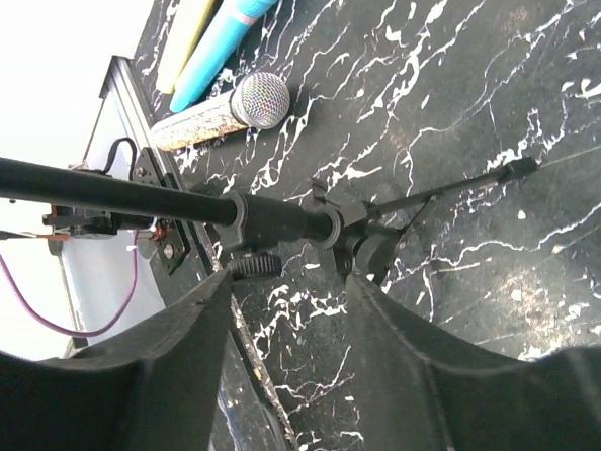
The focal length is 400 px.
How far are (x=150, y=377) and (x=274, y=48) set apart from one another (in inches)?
15.35

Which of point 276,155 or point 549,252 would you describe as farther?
point 276,155

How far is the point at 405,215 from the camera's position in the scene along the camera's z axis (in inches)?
11.66

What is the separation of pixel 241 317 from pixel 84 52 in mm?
534

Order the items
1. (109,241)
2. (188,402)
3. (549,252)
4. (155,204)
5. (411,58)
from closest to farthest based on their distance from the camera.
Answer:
(188,402) < (155,204) < (549,252) < (411,58) < (109,241)

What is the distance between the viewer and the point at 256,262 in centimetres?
18.0

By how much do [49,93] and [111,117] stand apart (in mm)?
109

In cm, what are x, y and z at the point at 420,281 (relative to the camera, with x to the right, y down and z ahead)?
(8.7, 4.1, 28.9)

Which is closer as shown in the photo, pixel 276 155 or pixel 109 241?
pixel 276 155

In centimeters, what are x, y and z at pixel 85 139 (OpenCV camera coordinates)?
(-43.8, -17.6, 79.4)

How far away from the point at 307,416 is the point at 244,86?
310 millimetres

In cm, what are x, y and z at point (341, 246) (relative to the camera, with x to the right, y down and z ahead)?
(2.3, 1.2, 22.6)

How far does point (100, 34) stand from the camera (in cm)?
64.2

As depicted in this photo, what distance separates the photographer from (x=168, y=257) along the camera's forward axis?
1.813 feet

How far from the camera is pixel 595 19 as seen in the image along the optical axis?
21.4cm

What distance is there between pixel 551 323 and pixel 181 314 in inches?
8.76

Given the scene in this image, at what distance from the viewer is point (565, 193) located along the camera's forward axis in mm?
225

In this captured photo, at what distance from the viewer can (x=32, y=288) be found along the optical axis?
953mm

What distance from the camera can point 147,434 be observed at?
0.062 metres

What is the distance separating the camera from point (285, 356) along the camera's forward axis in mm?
393

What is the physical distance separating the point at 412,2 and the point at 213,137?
24.2 centimetres

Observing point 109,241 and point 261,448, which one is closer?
point 261,448

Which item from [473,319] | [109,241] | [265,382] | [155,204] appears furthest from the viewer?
[109,241]
